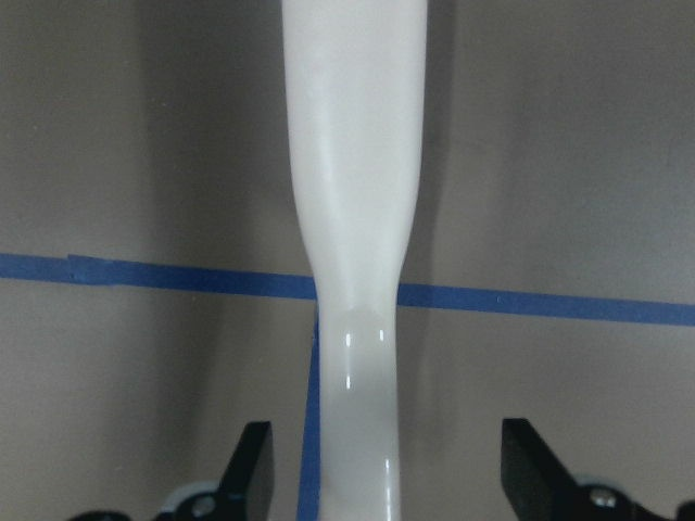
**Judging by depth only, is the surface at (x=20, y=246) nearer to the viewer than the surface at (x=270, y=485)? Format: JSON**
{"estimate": false}

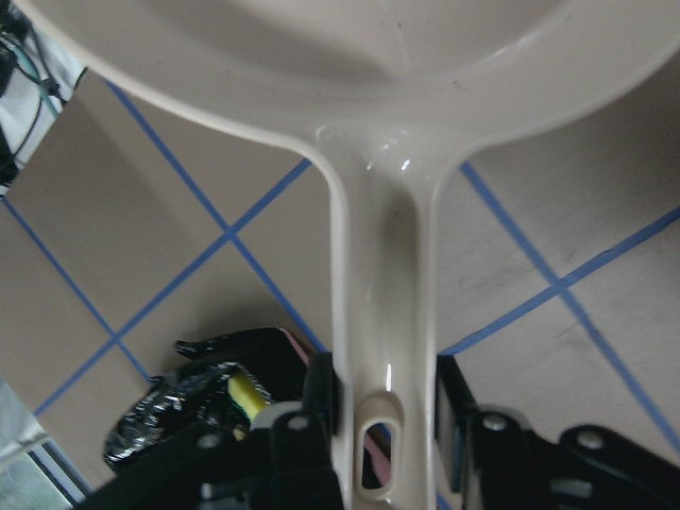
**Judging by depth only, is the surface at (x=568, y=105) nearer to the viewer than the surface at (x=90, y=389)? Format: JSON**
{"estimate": true}

